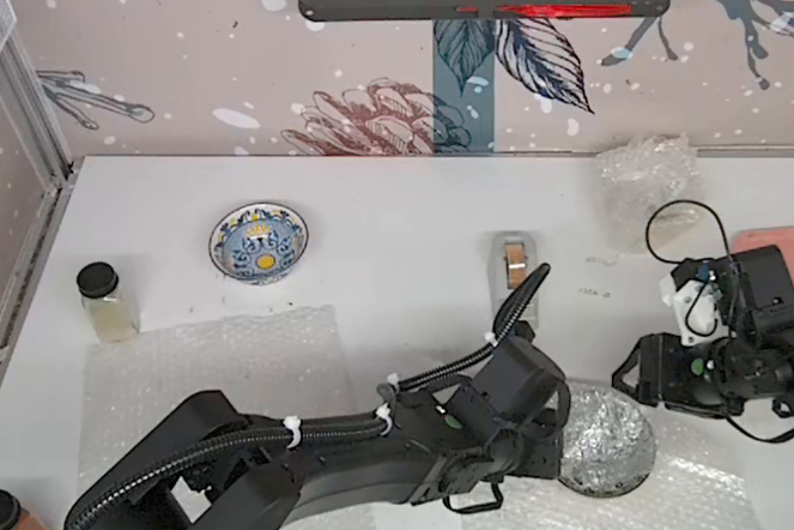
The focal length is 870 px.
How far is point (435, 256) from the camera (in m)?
1.109
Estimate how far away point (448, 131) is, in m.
1.247
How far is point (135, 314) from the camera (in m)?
1.062
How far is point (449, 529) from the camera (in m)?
0.890
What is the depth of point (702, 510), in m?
0.890
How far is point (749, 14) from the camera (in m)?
1.117
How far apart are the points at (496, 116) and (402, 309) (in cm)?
33.5
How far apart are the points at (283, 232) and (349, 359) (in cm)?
19.6
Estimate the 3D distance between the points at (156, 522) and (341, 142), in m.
0.819
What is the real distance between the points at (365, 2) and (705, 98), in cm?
53.0
